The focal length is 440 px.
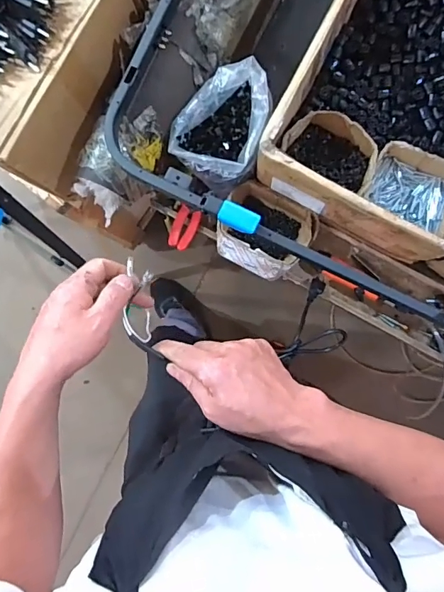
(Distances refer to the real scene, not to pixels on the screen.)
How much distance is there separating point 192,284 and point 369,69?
2.991ft

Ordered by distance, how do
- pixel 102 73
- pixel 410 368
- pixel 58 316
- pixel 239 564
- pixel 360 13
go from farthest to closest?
pixel 410 368 > pixel 360 13 > pixel 102 73 > pixel 58 316 > pixel 239 564

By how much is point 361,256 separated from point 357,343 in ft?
2.365

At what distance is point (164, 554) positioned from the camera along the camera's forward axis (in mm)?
306

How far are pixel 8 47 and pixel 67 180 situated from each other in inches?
8.68

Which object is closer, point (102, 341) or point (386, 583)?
point (386, 583)

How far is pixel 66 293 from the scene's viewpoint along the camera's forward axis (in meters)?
0.434

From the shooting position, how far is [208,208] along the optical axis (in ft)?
1.958

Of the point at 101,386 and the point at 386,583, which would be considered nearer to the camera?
the point at 386,583

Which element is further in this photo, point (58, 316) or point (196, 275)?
point (196, 275)

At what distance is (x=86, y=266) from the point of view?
46.0 centimetres

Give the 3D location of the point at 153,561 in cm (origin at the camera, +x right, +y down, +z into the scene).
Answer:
(-4.8, 18.4, 30.3)

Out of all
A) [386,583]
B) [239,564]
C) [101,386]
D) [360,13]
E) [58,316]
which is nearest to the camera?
[386,583]

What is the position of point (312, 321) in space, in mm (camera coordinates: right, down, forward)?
(312, 89, 1504)

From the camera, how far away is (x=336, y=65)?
0.797 m

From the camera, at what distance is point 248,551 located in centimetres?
31.8

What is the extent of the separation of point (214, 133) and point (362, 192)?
10.81 inches

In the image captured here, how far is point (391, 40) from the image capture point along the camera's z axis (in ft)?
2.608

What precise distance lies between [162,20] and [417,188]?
50.9cm

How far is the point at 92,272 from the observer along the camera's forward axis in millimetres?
460

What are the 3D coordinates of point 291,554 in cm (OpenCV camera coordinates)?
(5.0, 18.5, 31.3)

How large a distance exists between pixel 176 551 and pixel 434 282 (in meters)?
0.697

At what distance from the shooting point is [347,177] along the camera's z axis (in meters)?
0.789
